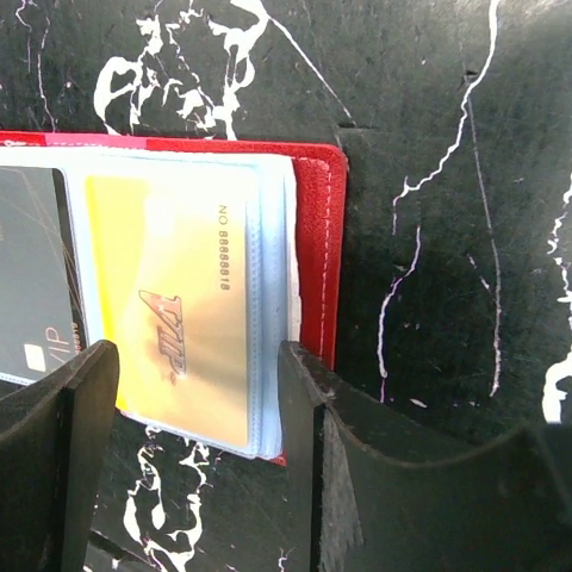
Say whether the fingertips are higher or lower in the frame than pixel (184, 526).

higher

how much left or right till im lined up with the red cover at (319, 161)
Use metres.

right 0.033 metres

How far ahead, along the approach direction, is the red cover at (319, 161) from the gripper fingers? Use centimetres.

roughly 2.7 centimetres

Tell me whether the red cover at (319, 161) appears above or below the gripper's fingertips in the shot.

above

